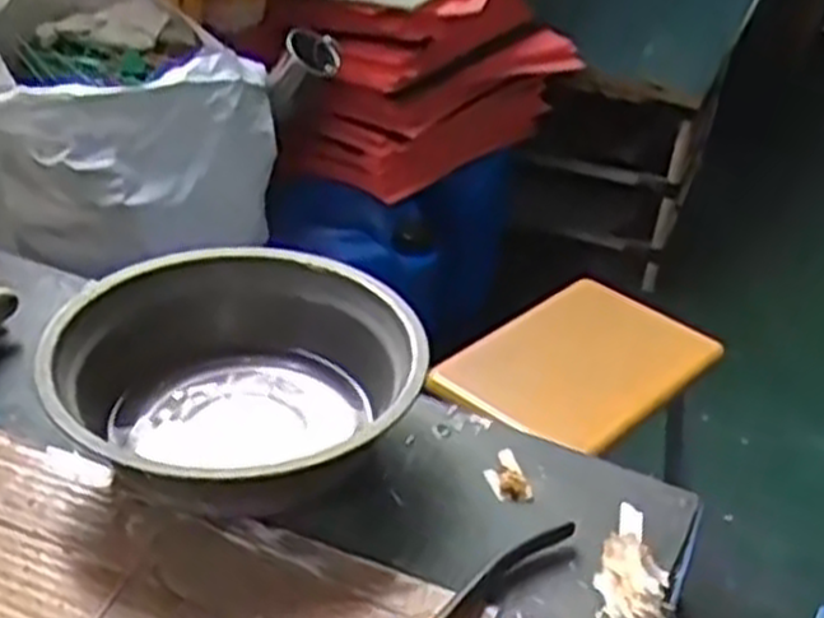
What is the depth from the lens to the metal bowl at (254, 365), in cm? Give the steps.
Edges: (33, 374), (426, 374)
Physical span across the line of sight ≈ 21.0 cm
Apparent span = 426 - 33 = 393 px
Focal length ≈ 1010 px
Depth = focal length · physical span / apparent span = 1010 · 21.0 / 393 = 54.0 cm
